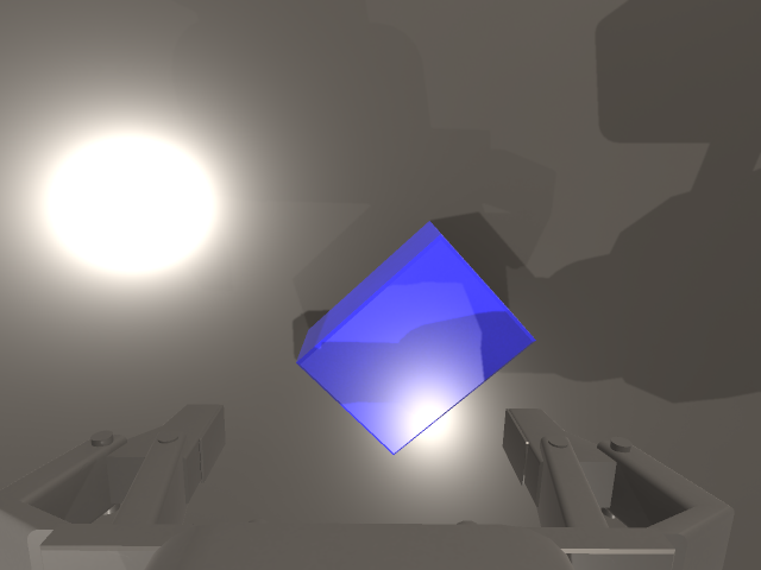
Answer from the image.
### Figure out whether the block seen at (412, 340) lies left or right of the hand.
right

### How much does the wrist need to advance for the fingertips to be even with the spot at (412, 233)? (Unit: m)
0.047 meters

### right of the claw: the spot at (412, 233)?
yes

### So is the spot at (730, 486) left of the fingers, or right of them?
right

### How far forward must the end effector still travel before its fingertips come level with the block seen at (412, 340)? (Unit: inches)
0.6 inches

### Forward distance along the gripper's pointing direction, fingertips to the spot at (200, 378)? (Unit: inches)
2.0 inches

